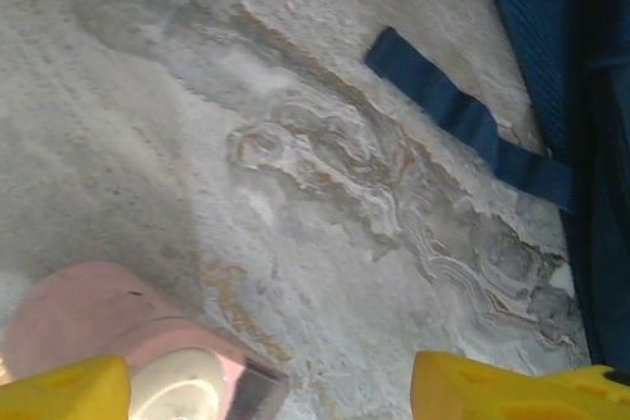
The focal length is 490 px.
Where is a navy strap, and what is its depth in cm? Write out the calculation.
Pixel: (460, 113)
Edge pixels: (461, 141), (487, 108)
Apparent size = sqrt((487 - 461)^2 + (141 - 108)^2) = 42 px
Real size: about 2.2 cm
Depth = focal length * real size / apparent size = 490 * 2.2 / 42 = 25.7 cm
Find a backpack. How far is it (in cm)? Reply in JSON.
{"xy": [580, 25], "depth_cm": 27.6}
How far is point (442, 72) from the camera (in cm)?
26.0
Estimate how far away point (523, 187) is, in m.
0.282
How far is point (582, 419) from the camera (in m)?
0.067
